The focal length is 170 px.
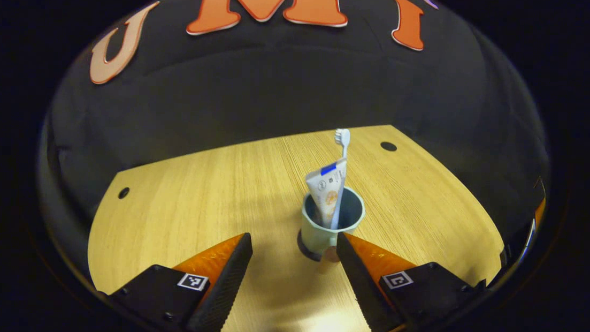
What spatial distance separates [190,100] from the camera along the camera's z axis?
33.2 centimetres

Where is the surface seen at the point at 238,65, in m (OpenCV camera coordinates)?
(-0.125, -0.259, 0.304)

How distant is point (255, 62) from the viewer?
0.31m

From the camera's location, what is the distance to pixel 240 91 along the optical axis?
0.35 meters

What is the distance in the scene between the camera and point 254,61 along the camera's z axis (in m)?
0.31

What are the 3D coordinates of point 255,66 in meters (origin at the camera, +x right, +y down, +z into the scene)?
(-0.088, -0.257, 0.318)

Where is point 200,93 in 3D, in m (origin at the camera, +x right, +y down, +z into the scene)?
(-0.225, -0.198, 0.328)

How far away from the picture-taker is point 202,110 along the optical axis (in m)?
0.36

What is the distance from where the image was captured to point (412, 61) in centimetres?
34.9

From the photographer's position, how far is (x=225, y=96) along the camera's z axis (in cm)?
35.4

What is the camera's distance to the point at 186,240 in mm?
244

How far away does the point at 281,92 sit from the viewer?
0.38 meters
